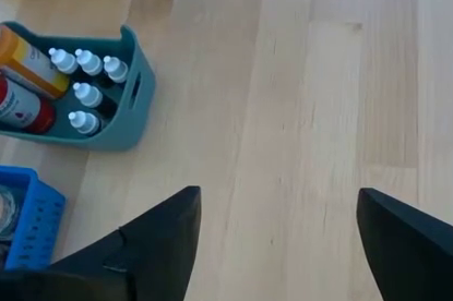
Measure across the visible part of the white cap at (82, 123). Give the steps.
Real size ≈ 2.2 cm
Edges: (70, 123), (98, 123)
Size in pixels = 98 - 70 = 28 px
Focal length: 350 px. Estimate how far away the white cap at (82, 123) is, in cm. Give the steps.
Distance = focal length * real size / size in pixels = 350 * 2.2 / 28 = 27.5 cm
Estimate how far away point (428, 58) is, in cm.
29.5
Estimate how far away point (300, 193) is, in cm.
27.9
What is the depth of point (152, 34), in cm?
35.4
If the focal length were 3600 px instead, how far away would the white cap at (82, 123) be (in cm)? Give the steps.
Distance = focal length * real size / size in pixels = 3600 * 2.2 / 28 = 282.9 cm
